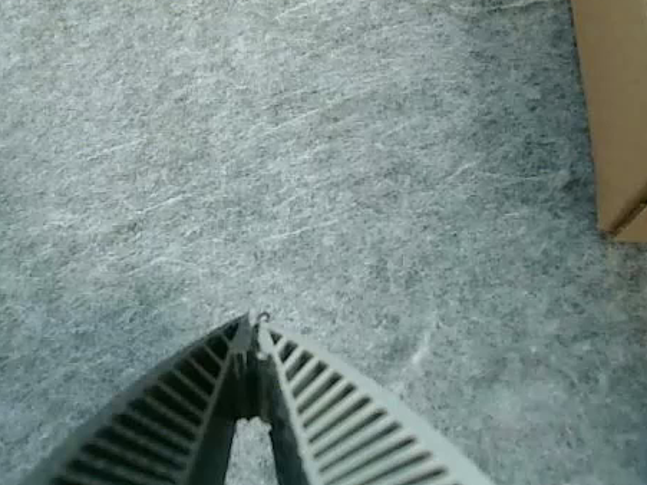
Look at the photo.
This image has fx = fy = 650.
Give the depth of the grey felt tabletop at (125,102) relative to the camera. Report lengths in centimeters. 21.1 cm, roughly.
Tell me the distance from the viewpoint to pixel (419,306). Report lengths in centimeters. 17.9 cm from the camera.
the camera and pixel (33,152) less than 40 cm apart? Yes.
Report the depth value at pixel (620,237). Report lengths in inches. 6.9 in from the camera.
